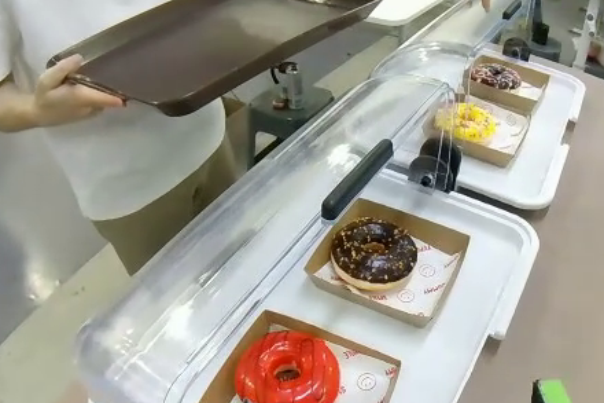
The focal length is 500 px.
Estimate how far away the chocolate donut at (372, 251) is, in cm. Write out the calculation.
Physical size ≈ 9.0 cm
Opposite edges: (331, 254), (416, 254)
Size in the image = 416 - 331 = 85 px
Distance = focal length * physical size / size in the image = 500 * 9.0 / 85 = 52.9 cm
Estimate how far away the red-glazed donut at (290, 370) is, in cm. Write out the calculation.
Physical size ≈ 8.9 cm
Opposite edges: (236, 378), (339, 378)
Size in the image = 339 - 236 = 103 px
Distance = focal length * physical size / size in the image = 500 * 8.9 / 103 = 43.2 cm
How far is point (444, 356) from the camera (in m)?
0.472
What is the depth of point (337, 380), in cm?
42.3
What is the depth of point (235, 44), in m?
0.539
